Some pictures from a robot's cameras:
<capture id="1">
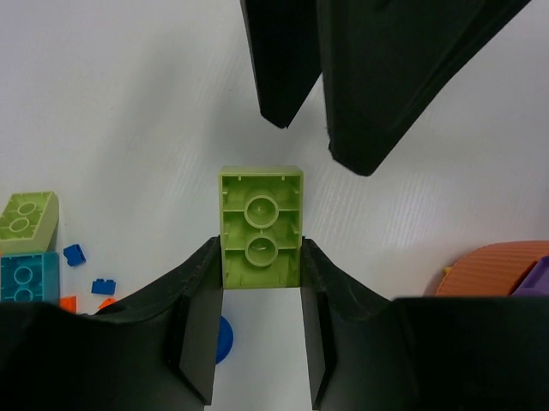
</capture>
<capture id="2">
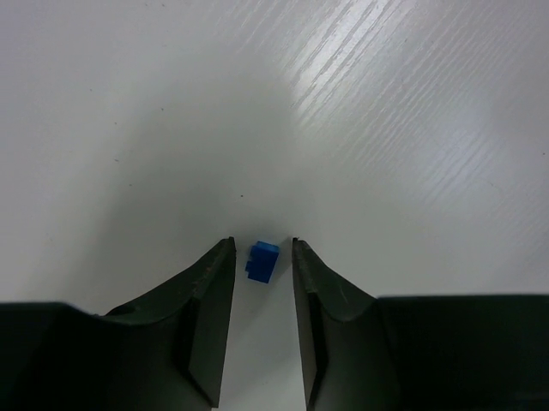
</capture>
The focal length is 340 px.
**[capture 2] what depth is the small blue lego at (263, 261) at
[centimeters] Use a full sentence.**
The distance from the camera to the small blue lego at (263, 261) comes out to 14.7 cm.

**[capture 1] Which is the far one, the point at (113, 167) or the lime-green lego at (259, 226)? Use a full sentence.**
In terms of distance to the camera, between the point at (113, 167) and the lime-green lego at (259, 226) the larger belongs to the point at (113, 167).

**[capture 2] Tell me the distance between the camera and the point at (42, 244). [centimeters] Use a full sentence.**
The range from the camera to the point at (42, 244) is 14.6 cm.

